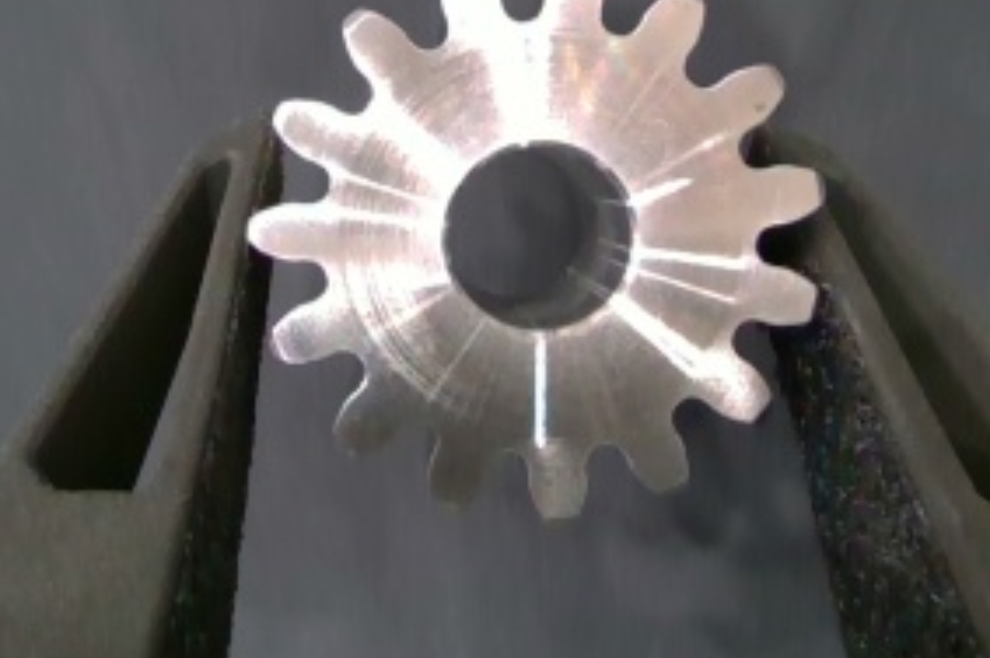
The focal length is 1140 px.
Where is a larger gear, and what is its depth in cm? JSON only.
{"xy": [550, 372], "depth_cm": 9.7}
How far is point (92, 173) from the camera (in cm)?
18.9
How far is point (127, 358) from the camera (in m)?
0.090
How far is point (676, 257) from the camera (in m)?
0.097
